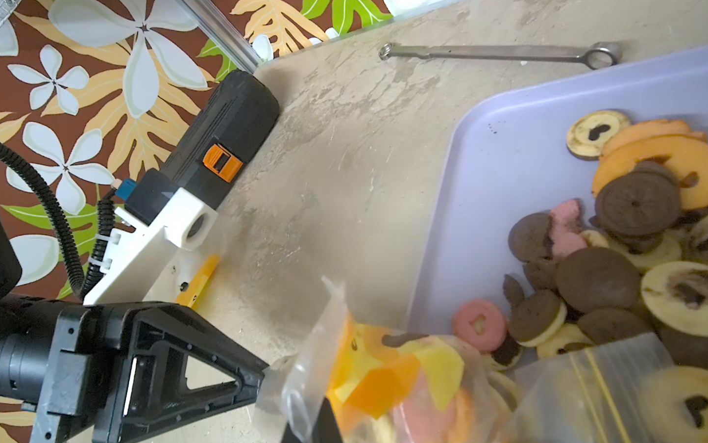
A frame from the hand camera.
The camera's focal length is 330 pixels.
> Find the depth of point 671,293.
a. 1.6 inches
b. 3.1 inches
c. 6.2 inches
c. 6.2 inches
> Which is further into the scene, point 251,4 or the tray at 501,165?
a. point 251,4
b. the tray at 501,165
a. point 251,4
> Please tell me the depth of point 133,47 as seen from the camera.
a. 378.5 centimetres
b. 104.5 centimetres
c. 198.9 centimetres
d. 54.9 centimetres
d. 54.9 centimetres
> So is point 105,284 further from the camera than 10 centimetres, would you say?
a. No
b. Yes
b. Yes
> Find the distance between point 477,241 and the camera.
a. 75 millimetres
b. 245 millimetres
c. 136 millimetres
b. 245 millimetres
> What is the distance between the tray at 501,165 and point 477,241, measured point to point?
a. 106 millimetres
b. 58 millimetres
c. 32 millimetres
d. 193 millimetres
b. 58 millimetres
